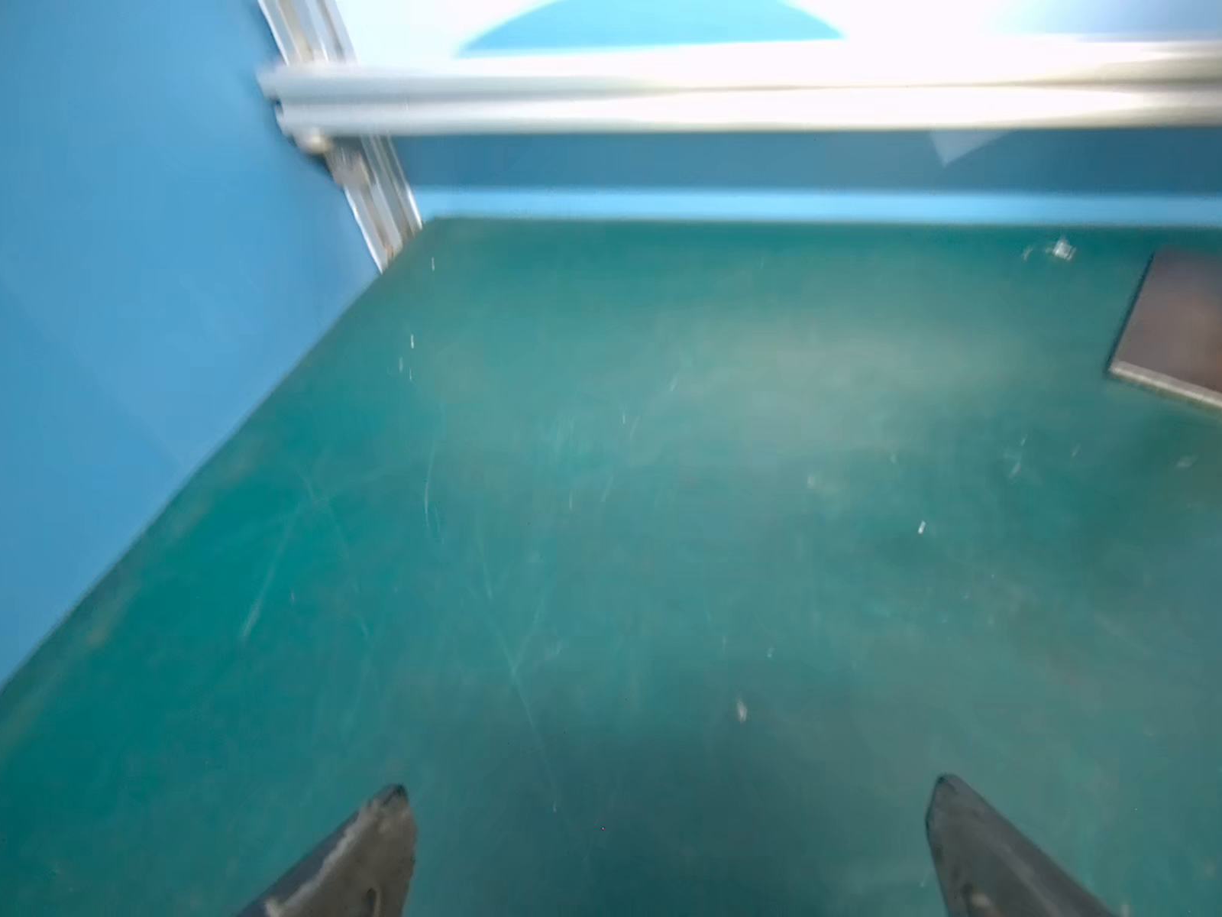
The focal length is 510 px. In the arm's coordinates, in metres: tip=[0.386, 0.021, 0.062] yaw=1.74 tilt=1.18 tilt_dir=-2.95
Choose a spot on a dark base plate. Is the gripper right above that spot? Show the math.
Dark base plate: pixel (1215, 372)
Going straight down, the gripper lands at: (679, 842)
Offset right in the picture: about 0.249 m
Offset up in the picture: about 0.171 m
Picture right, in the arm's axes = (cos(yaw), sin(yaw)) = (cos(1.74), sin(1.74)) = (-0.168, 0.986)
Picture up, in the arm's axes = (-sin(yaw), cos(yaw)) = (-0.986, -0.168)
Move = offset right * picture right + offset up * picture up = 0.249 * (-0.168, 0.986) + 0.171 * (-0.986, -0.168) = (-0.210, 0.217) m
Target = tip + move = (0.386, 0.021) + (-0.210, 0.217) = (0.176, 0.238) m
Length of the move = sqrt((-0.210)^2 + 0.217^2) = 0.302 m
Lined up (within 0.02 m)? 0.302 >= 0.02, so no
